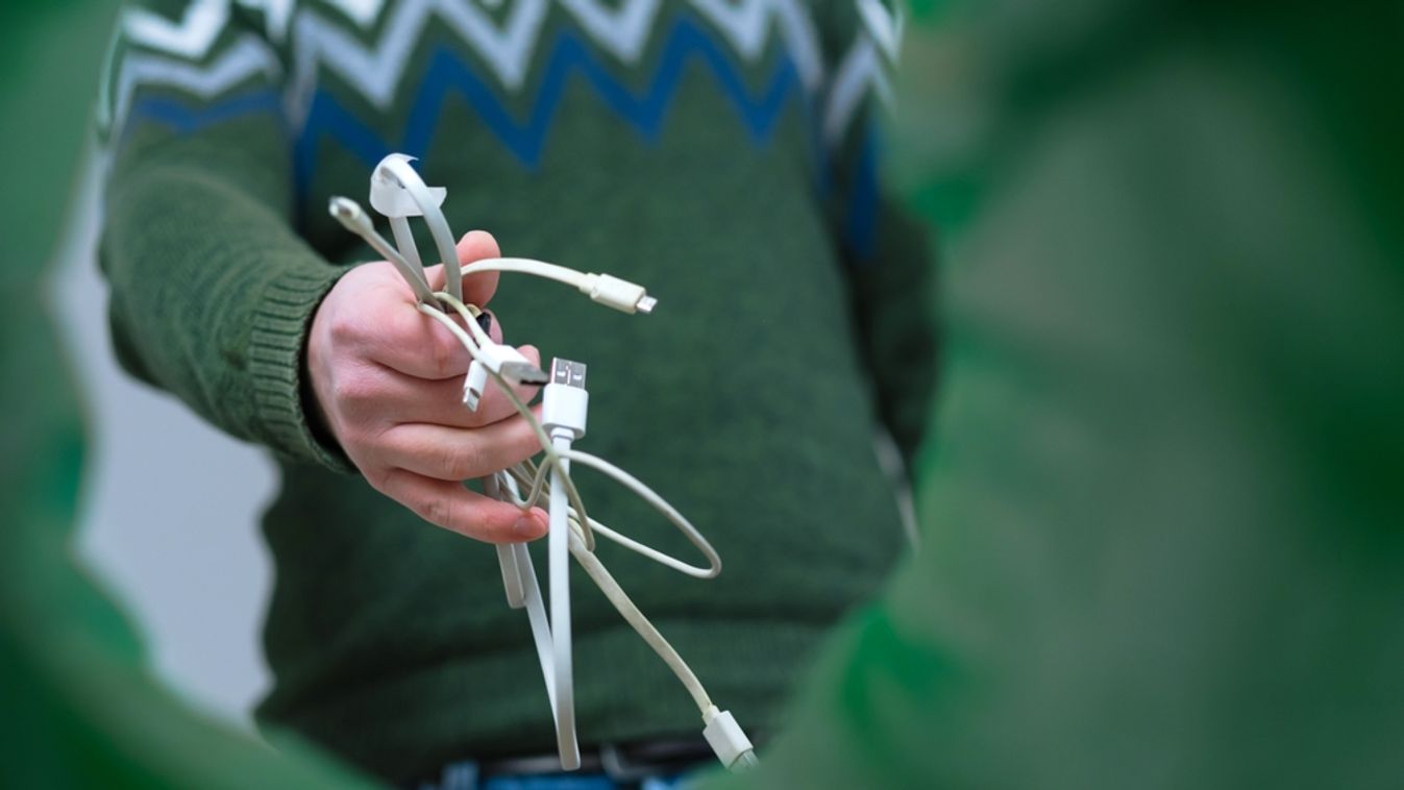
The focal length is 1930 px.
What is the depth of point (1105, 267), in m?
0.50
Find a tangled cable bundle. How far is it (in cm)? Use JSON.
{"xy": [553, 445], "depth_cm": 60.7}
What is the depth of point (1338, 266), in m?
0.47
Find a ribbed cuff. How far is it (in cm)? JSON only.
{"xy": [288, 367], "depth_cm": 70.7}
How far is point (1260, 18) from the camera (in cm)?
46.7
